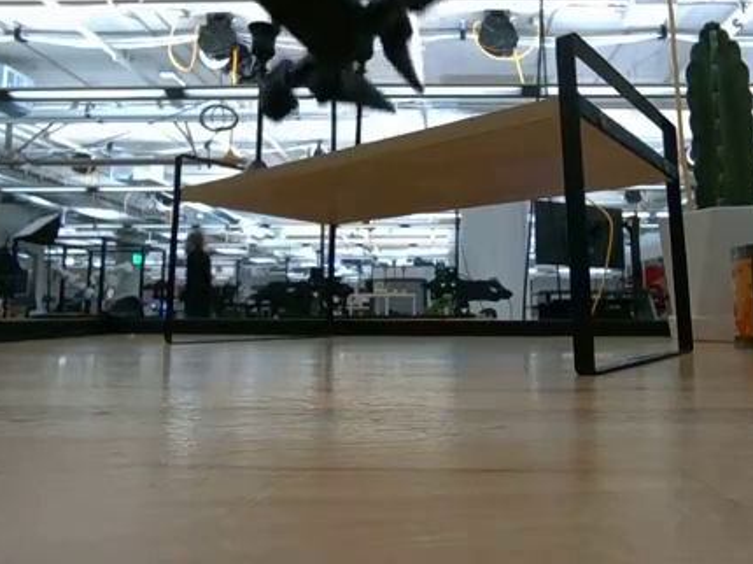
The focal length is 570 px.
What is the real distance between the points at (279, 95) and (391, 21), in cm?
10.9
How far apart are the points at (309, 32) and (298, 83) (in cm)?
6.7
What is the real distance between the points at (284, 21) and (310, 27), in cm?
1.9
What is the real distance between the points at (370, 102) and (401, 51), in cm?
6.2
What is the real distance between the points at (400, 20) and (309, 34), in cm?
7.3
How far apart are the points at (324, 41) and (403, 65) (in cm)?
7.0
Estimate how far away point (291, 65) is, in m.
0.482
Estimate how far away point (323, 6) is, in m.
0.417
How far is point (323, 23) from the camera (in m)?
0.425
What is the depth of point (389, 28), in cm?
45.4
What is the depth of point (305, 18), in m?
0.418
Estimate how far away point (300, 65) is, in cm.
47.4
